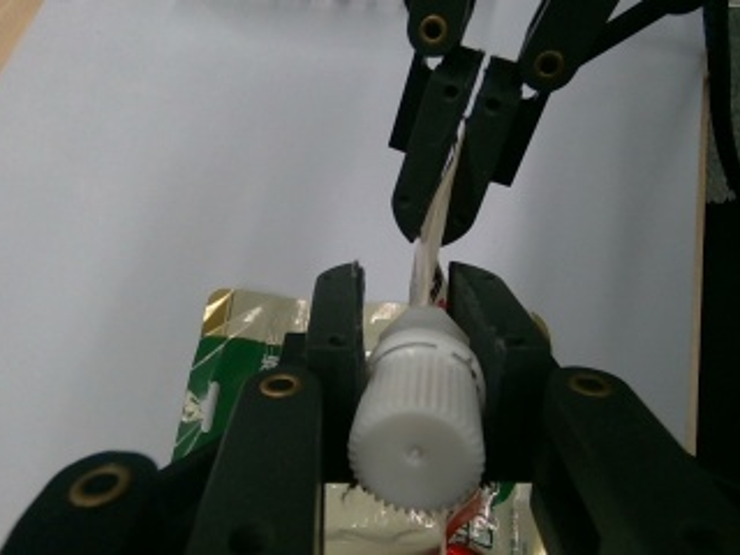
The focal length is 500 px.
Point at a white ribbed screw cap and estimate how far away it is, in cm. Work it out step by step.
Position in the image: (415, 440)
Endpoints: (359, 409), (479, 409)
Apparent size = 479 - 359 = 120 px
True size ≈ 1.8 cm
Depth = focal length × true size / apparent size = 500 × 1.8 / 120 = 7.5 cm
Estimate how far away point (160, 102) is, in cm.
35.2
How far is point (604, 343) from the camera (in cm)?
24.4
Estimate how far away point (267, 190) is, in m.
0.310
